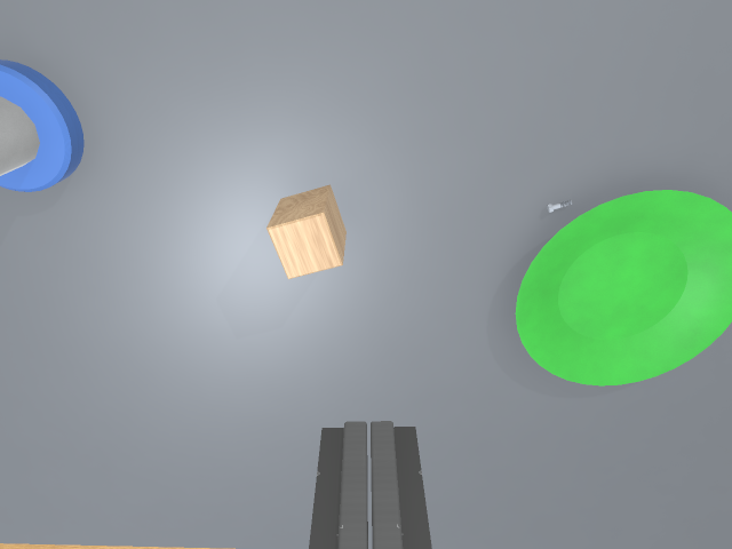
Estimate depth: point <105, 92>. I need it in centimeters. 33.4 cm
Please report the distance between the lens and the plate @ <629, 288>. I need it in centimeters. 40.5 cm
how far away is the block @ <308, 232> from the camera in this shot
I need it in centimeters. 31.9 cm
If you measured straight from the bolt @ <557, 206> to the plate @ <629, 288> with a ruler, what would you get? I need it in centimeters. 10.8 cm
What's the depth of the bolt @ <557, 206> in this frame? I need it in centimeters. 36.8 cm
